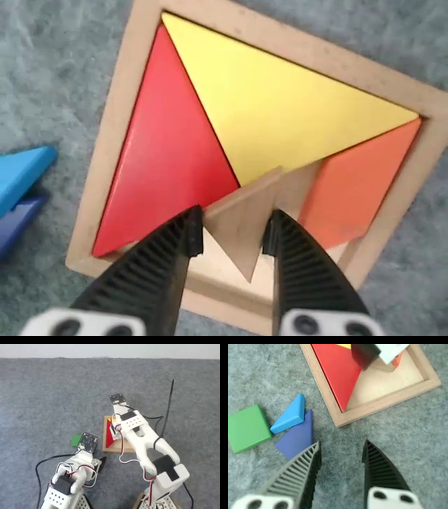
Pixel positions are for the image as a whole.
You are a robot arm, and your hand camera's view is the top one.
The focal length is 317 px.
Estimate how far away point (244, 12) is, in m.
0.109
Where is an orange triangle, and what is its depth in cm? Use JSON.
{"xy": [357, 185], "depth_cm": 12.4}
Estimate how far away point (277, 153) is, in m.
0.123
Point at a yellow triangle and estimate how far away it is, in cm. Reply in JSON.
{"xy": [280, 120], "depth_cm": 11.9}
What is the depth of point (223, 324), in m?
0.161
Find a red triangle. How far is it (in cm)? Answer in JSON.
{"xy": [171, 154], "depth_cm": 13.0}
